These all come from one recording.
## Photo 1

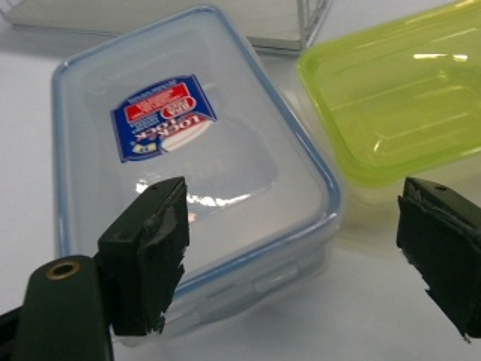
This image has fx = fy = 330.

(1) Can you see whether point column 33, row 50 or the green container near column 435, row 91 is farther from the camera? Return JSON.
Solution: {"value": "point column 33, row 50"}
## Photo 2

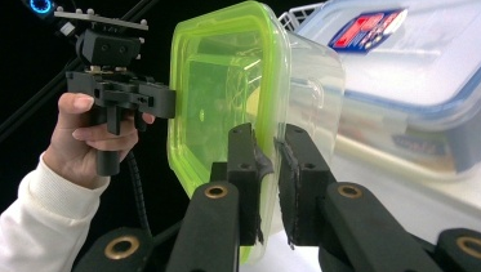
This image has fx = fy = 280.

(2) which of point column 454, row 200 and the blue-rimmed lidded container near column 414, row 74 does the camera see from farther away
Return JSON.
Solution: {"value": "point column 454, row 200"}
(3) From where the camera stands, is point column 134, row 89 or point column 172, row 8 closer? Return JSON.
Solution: {"value": "point column 134, row 89"}
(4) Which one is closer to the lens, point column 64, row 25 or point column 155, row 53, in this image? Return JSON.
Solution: {"value": "point column 64, row 25"}
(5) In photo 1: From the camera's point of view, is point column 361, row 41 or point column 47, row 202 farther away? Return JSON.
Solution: {"value": "point column 47, row 202"}
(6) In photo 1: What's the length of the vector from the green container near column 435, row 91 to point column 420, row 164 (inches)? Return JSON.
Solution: {"value_in": 4.2}
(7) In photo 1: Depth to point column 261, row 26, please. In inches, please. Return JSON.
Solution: {"value_in": 11.8}
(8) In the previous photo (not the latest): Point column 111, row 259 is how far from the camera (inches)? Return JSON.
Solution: {"value_in": 2.8}
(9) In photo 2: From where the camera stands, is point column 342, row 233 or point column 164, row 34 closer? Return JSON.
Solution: {"value": "point column 342, row 233"}
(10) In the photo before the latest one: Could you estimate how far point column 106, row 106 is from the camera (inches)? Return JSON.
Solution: {"value_in": 8.3}
